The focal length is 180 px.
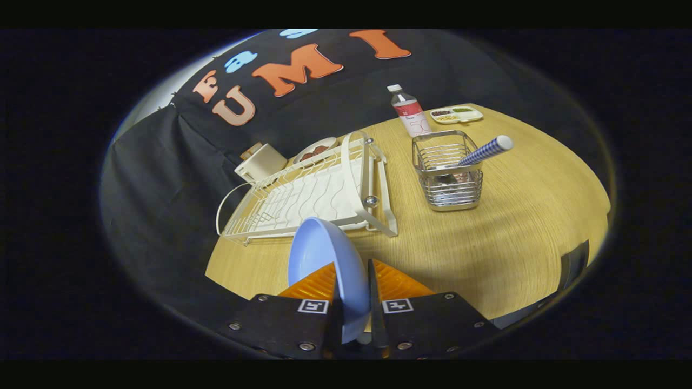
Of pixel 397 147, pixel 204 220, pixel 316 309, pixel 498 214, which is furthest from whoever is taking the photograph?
pixel 204 220

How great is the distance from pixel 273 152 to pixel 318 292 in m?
0.756

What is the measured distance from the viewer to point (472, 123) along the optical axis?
1.114 feet

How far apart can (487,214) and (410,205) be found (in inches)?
5.27

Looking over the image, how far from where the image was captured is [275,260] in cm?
35.2

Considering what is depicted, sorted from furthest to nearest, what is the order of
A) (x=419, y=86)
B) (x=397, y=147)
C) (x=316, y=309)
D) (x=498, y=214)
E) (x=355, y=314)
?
(x=419, y=86) > (x=397, y=147) > (x=498, y=214) > (x=355, y=314) > (x=316, y=309)

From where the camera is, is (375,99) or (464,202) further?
(375,99)

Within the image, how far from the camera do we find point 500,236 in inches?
6.96

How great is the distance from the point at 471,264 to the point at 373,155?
1.065 feet

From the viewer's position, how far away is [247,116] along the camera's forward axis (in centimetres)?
66.4

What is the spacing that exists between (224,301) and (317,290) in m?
1.017

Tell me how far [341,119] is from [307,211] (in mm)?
500

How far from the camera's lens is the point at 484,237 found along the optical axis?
0.192 metres

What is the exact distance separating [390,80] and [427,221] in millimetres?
602

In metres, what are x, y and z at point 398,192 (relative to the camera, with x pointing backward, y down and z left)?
(-0.324, -0.021, -0.090)

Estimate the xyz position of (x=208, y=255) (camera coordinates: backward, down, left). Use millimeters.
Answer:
(-787, 385, 890)

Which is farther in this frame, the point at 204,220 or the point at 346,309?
the point at 204,220

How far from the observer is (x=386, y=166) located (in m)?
0.389

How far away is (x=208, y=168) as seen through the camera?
0.824 meters

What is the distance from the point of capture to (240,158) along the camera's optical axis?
90.4 centimetres

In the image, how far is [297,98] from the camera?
0.589 m

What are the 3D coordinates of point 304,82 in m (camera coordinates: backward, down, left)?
(-0.528, -0.538, 0.184)

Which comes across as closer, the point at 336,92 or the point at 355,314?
the point at 355,314
